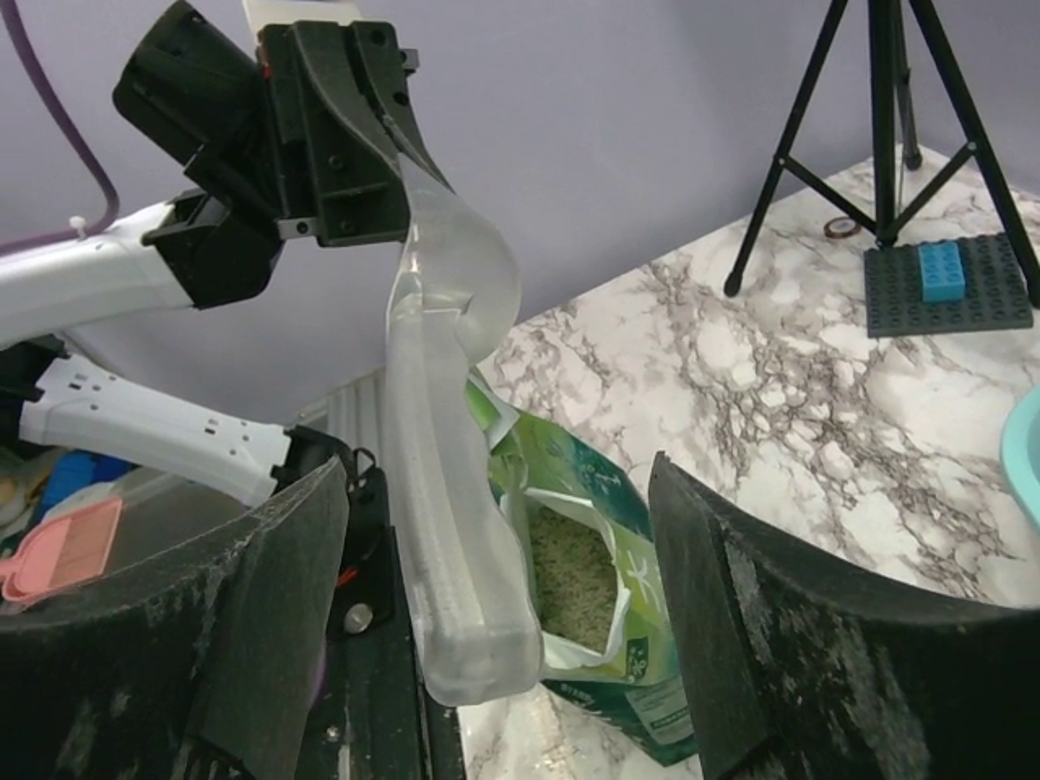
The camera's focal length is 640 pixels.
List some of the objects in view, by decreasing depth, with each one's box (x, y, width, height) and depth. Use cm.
1. tape roll: [824, 216, 37, 23], 72.9 cm
2. blue plastic object: [918, 242, 47, 62], 59.4 cm
3. black tripod: [725, 0, 315, 307], 53.8 cm
4. green plastic bag: [468, 375, 229, 390], 34.7 cm

